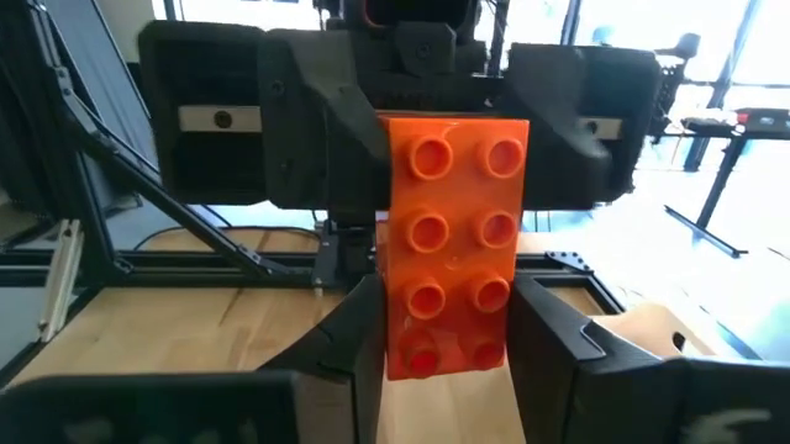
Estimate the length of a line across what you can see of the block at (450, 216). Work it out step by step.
Physical span ≈ 6.1 cm
Endpoints: (443, 373), (455, 119)
Span in pixels = √((455 - 443)² + (373 - 119)²) = 254 px
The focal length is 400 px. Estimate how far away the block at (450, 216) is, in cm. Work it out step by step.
Depth = focal length · physical span / span in pixels = 400 · 6.1 / 254 = 9.6 cm
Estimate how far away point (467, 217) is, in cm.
9.0
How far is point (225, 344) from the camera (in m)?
0.484
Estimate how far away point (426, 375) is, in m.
0.097
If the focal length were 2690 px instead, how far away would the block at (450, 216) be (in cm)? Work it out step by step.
Depth = focal length · physical span / span in pixels = 2690 · 6.1 / 254 = 64.6 cm
